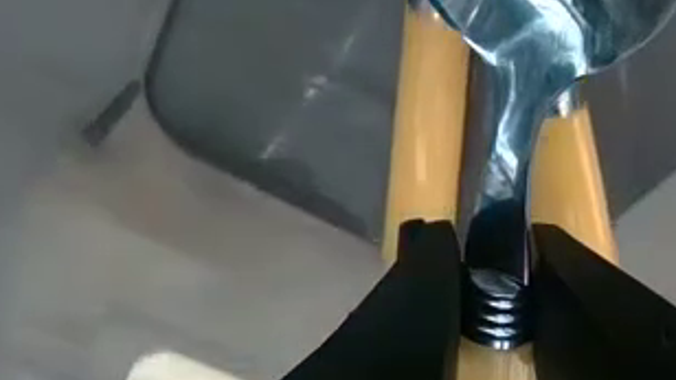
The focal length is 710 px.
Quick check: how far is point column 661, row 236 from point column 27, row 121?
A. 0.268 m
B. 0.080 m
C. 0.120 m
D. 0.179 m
D
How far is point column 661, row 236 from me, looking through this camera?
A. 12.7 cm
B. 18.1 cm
B
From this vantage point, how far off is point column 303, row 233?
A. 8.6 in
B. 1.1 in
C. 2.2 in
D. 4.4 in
A
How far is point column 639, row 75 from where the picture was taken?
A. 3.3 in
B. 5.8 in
B
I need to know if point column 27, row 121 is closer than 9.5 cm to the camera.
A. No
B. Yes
A
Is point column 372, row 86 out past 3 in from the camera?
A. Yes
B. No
A
